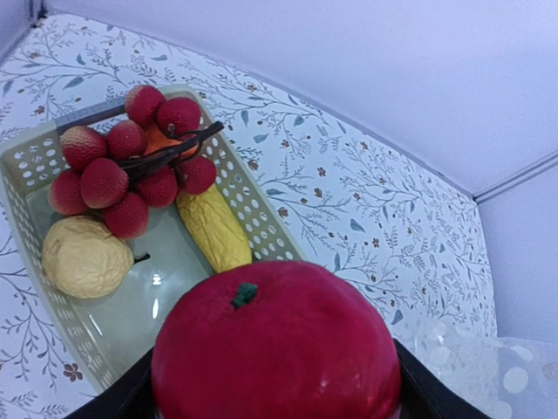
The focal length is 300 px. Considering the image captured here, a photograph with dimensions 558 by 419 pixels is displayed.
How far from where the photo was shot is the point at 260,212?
0.28m

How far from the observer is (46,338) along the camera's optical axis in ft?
0.65

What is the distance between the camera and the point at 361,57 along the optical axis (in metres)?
0.44

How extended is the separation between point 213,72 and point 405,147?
447mm

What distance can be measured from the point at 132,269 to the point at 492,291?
2.708 ft

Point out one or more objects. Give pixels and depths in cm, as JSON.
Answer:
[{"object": "red apple", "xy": [275, 350], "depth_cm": 5.6}]

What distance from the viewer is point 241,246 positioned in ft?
0.94

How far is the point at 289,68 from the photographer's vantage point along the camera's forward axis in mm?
471

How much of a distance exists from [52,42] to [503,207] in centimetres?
112.0

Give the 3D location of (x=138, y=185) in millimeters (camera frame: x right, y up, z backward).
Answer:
(-113, 16, -227)

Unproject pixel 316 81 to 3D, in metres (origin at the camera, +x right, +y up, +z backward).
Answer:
(0.071, 0.219, -0.494)

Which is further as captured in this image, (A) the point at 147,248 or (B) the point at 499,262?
(B) the point at 499,262

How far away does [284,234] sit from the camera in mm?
275

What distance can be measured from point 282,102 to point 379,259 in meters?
0.30

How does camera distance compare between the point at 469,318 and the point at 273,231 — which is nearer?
the point at 273,231

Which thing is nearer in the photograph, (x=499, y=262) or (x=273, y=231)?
(x=273, y=231)

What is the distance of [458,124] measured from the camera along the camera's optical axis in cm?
55.2

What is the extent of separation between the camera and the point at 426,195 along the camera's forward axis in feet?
1.96
